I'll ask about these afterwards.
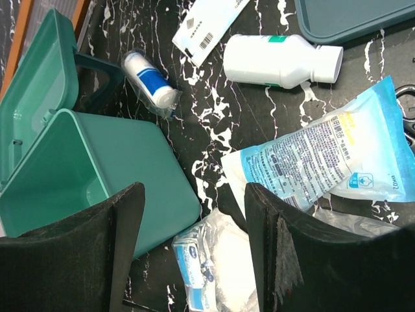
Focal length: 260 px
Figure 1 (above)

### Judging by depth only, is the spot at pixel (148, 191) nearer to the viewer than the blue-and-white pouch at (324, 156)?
Nope

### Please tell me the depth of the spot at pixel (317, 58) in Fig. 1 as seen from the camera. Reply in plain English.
In camera coordinates, the spot at pixel (317, 58) in Fig. 1 has a depth of 205 mm.

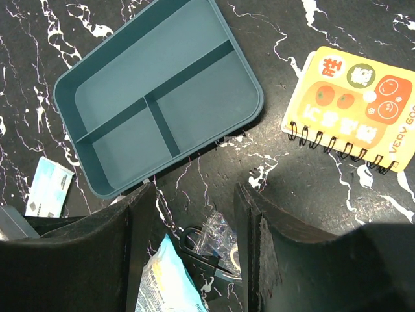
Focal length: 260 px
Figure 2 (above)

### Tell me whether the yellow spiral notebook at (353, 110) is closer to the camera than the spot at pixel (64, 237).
Nope

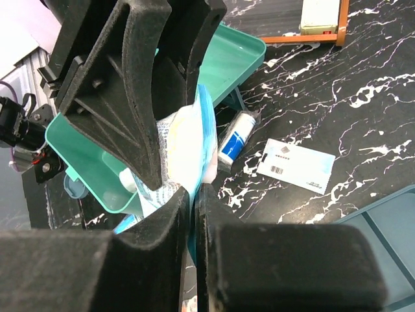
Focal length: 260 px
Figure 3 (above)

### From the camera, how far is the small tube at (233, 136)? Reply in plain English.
From the lens, the small tube at (233, 136) is about 399 mm away.

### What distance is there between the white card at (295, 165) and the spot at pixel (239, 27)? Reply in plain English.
Between the white card at (295, 165) and the spot at pixel (239, 27), the distance is 300 mm.

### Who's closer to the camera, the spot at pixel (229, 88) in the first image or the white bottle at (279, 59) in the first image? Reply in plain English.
In the comparison between the spot at pixel (229, 88) in the first image and the white bottle at (279, 59) in the first image, the closer to the camera is the white bottle at (279, 59) in the first image.

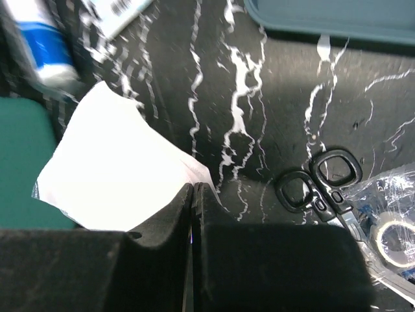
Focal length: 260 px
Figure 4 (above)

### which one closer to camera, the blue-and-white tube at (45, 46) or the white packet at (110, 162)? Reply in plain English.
From the camera's viewpoint, the closer of the blue-and-white tube at (45, 46) and the white packet at (110, 162) is the white packet.

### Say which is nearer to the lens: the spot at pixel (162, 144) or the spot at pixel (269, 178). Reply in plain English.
Between the spot at pixel (162, 144) and the spot at pixel (269, 178), the lens is nearest to the spot at pixel (162, 144).

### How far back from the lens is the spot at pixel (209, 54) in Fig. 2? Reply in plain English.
From where the picture was taken, the spot at pixel (209, 54) in Fig. 2 is about 254 mm away.

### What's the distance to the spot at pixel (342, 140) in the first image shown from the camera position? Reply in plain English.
Along the camera's viewing axis, the spot at pixel (342, 140) in the first image shown is 204 mm out.

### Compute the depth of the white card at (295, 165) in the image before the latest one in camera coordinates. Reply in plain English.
Measured from the camera, the white card at (295, 165) in the image before the latest one is 380 mm away.

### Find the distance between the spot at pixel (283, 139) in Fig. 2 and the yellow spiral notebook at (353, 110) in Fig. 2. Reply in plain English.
Straight-line distance, the spot at pixel (283, 139) in Fig. 2 to the yellow spiral notebook at (353, 110) in Fig. 2: 64 mm.

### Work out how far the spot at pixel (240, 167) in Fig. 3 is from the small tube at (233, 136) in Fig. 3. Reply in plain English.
The spot at pixel (240, 167) in Fig. 3 and the small tube at (233, 136) in Fig. 3 are 51 mm apart.

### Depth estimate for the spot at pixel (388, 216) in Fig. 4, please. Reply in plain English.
The spot at pixel (388, 216) in Fig. 4 sits 167 mm from the camera.

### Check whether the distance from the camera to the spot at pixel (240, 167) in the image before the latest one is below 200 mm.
Nope

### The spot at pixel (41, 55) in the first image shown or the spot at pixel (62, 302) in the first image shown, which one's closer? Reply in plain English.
From the camera's viewpoint, the closer of the spot at pixel (62, 302) in the first image shown and the spot at pixel (41, 55) in the first image shown is the spot at pixel (62, 302) in the first image shown.

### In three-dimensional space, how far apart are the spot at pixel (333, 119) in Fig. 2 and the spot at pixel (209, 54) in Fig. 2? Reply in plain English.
Taking depth into account, the spot at pixel (333, 119) in Fig. 2 and the spot at pixel (209, 54) in Fig. 2 are 132 mm apart.

